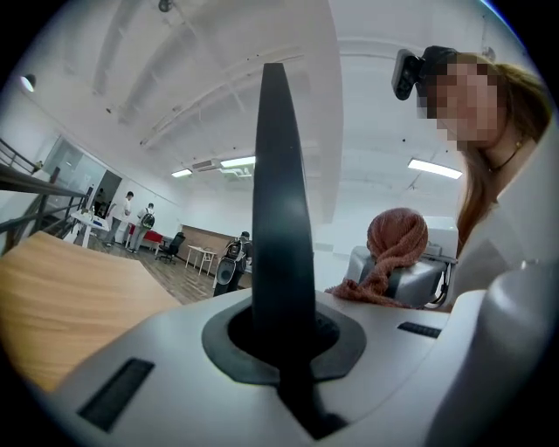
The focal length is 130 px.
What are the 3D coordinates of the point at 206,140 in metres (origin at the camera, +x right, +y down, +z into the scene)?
(-2.001, -2.298, 3.094)

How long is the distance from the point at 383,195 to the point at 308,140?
2452 mm

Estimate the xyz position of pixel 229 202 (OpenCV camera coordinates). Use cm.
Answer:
(-184.9, -72.3, 481.3)

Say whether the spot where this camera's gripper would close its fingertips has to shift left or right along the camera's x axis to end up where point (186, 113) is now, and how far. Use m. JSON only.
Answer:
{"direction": "left", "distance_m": 2.210}

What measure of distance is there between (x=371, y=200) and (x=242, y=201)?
4.095 m

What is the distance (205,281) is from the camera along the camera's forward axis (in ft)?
11.558

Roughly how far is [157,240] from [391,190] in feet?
26.525

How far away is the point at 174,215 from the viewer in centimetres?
529.0

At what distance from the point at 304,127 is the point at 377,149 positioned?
164.9 centimetres

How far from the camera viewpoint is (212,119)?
241.8 cm

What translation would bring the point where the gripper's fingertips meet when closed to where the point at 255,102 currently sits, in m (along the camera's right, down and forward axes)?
(-0.433, -2.302, 1.856)

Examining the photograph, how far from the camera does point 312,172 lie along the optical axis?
356.1 centimetres

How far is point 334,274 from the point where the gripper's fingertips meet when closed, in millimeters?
3342

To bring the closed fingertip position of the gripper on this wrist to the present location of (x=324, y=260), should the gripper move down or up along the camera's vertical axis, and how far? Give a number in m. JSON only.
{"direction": "down", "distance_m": 0.895}

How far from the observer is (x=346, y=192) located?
3.323 m

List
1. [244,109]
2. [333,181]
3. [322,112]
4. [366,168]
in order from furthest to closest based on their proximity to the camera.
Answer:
[366,168] > [244,109] > [333,181] > [322,112]

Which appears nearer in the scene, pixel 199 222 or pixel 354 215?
pixel 354 215

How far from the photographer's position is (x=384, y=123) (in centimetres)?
167.7

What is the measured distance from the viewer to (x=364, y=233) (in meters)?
2.926

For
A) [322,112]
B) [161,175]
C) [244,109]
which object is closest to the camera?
[322,112]

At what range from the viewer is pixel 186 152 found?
370.7 cm

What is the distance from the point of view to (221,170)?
3.264 meters

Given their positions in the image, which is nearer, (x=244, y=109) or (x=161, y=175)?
(x=244, y=109)

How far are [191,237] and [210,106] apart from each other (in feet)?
15.767

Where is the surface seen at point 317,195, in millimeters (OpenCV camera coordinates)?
(1108, -736, 3606)

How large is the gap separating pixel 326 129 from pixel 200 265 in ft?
17.569

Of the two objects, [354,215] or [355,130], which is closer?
[355,130]
